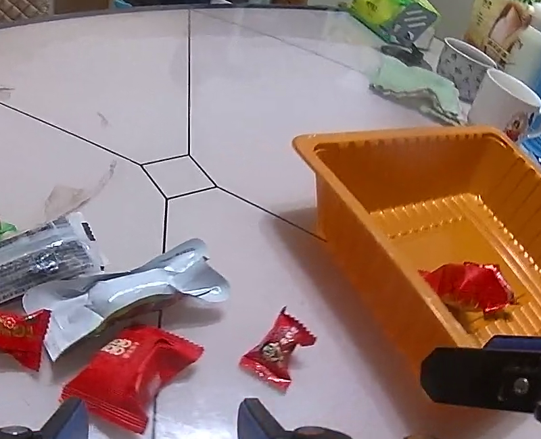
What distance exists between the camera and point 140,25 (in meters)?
0.620

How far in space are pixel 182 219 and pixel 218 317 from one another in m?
0.088

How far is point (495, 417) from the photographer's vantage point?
306mm

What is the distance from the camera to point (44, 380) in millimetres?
239

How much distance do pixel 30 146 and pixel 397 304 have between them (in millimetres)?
306

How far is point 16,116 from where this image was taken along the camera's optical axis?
407mm

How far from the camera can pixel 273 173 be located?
0.434 meters

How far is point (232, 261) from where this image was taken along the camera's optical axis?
0.343 meters

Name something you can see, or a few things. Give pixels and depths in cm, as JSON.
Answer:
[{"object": "tabletop", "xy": [42, 128], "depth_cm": 40.3}, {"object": "large red packet", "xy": [134, 375], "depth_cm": 22.8}]

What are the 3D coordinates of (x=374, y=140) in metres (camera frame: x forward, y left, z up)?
(0.386, -0.082, 0.062)

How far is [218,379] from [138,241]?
114 mm

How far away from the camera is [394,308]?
0.312 m

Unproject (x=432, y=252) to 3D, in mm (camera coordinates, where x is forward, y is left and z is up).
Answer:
(412, -138, -24)

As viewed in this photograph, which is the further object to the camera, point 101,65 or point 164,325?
point 101,65

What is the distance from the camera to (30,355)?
23.7 centimetres

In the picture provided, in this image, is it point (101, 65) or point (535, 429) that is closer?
point (535, 429)

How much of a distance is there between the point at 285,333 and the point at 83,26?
0.503 meters

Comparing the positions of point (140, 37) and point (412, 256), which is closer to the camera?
point (412, 256)
